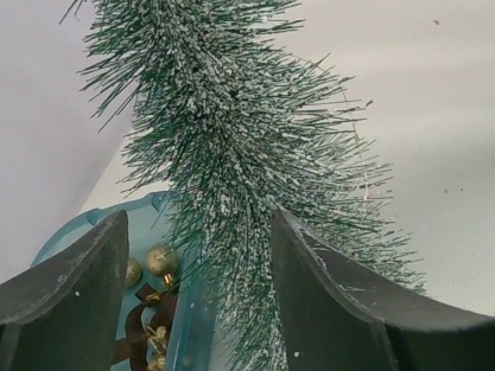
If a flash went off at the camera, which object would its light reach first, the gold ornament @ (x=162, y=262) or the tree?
the tree
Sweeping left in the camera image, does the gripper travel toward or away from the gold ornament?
toward
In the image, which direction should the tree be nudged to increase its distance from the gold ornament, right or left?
right
